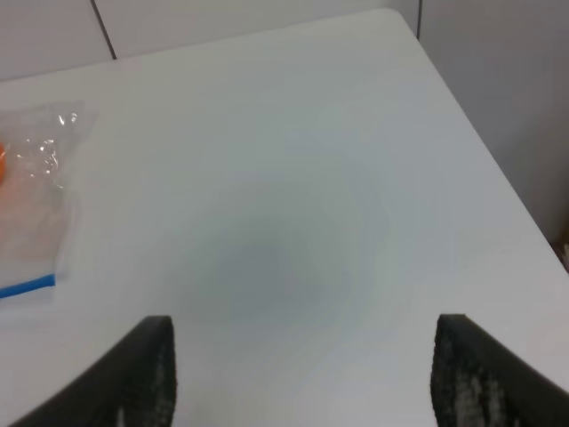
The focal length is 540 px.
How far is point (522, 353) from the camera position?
0.365m

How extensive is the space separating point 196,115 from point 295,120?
0.106 metres

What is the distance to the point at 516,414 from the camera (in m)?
0.080

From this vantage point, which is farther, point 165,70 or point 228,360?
point 165,70

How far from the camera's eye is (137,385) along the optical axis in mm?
95

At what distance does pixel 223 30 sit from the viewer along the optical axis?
65.6 centimetres

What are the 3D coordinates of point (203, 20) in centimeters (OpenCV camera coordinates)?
(-9.8, -22.8, 64.0)

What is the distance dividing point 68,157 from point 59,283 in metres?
0.155

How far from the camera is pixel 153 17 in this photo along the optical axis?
24.60 inches

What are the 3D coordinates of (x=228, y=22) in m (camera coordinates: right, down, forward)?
(-0.069, -0.228, 0.649)

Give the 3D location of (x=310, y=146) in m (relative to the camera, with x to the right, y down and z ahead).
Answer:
(0.023, -0.066, 0.526)

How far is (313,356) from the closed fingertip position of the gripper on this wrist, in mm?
270

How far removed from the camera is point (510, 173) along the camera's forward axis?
96.5cm

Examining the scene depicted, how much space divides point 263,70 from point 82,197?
9.68 inches

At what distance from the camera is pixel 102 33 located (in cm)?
62.8

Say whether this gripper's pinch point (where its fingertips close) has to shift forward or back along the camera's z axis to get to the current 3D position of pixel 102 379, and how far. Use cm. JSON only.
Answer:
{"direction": "back", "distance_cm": 3.0}

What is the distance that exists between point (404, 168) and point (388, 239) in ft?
0.281

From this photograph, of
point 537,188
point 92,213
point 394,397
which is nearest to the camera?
point 394,397

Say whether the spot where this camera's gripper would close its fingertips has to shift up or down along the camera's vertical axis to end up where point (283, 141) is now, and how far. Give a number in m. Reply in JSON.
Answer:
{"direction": "up", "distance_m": 0.101}

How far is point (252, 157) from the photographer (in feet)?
1.712

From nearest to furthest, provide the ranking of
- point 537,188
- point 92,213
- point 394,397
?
point 394,397
point 92,213
point 537,188

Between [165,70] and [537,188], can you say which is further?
[537,188]

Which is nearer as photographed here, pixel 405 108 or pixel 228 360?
pixel 228 360

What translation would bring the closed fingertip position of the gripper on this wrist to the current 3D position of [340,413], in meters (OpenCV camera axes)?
(0.032, 0.099, 0.232)

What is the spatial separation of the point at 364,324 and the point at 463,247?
10.6cm

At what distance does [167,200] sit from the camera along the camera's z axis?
1.619 ft

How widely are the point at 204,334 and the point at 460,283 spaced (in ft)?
0.637
